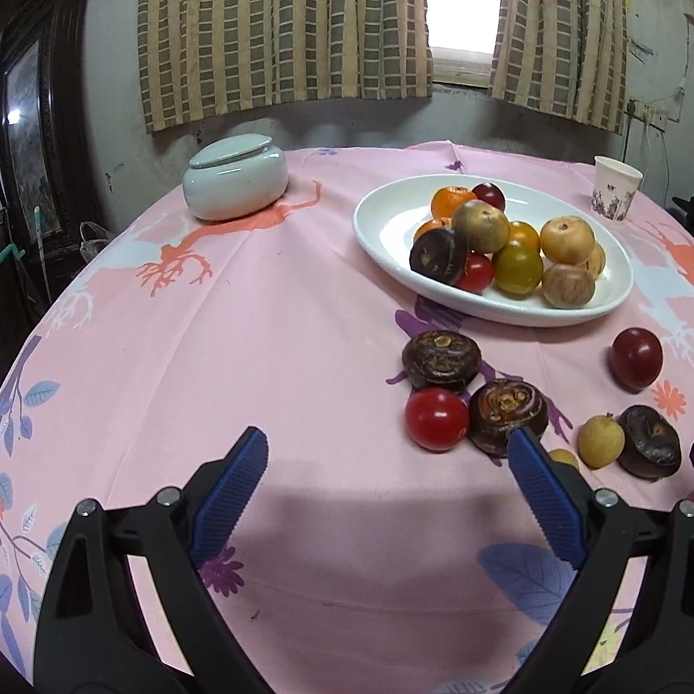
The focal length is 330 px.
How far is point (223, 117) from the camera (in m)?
0.784
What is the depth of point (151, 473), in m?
0.133
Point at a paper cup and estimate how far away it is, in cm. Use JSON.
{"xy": [616, 179], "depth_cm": 30.3}
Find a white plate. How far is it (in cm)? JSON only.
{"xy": [387, 218], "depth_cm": 29.9}
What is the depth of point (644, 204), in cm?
41.8
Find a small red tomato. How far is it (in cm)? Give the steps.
Location: (435, 413)
Edges: (437, 387), (437, 451)
Apparent size = 451 - 387 = 64 px
True size ~ 3.0 cm
Depth = focal length * true size / apparent size = 330 * 3.0 / 64 = 15.5 cm
